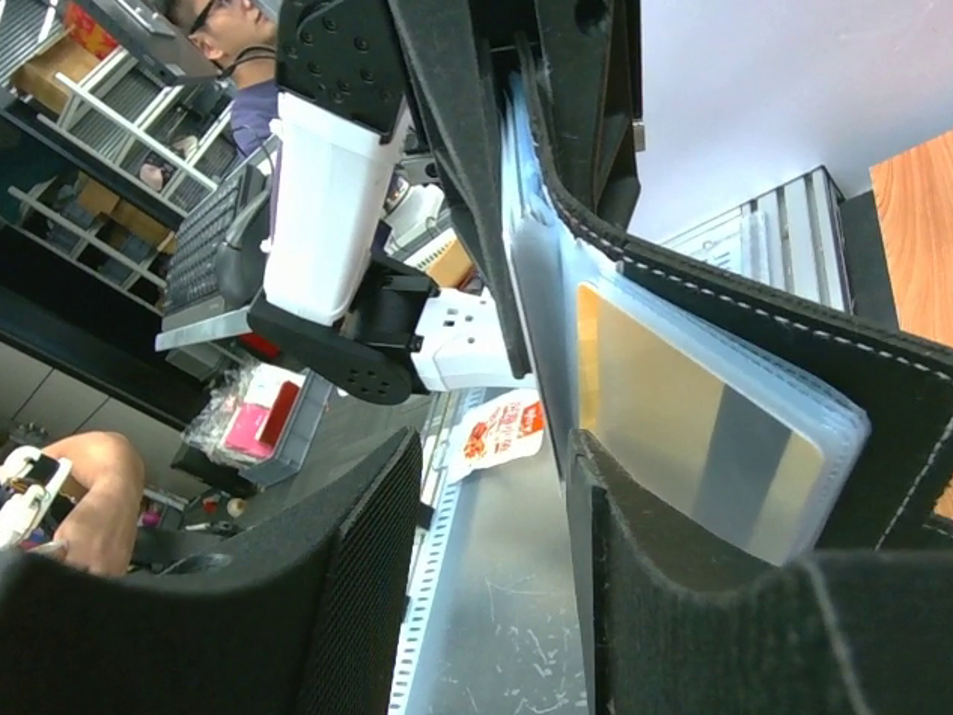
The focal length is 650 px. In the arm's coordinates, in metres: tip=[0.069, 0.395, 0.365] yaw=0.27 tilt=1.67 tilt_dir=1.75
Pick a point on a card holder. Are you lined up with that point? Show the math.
Card holder: pixel (928, 390)
Where the gripper would land, going straight down: below the image
Gap right in the image ≈ 0.080 m
Gap up in the image ≈ -0.040 m (measured in the arm's xy plane; from this camera angle, the point appears above the landing spot)
Image right, in the arm's axes = (cos(yaw), sin(yaw)) = (cos(0.27), sin(0.27)) = (0.964, 0.267)
Image up, in the arm's axes = (-sin(yaw), cos(yaw)) = (-0.267, 0.964)
Move = gap right * image right + gap up * image up = 0.080 * (0.964, 0.267) + (-0.040) * (-0.267, 0.964) = (0.088, -0.017) m
Target = tip + move = (0.069, 0.395) + (0.088, -0.017) = (0.157, 0.378) m
Length of the move = sqrt(0.088^2 + (-0.017)^2) = 0.090 m
Lined up (within 0.02 m)? 0.090 >= 0.02, so no
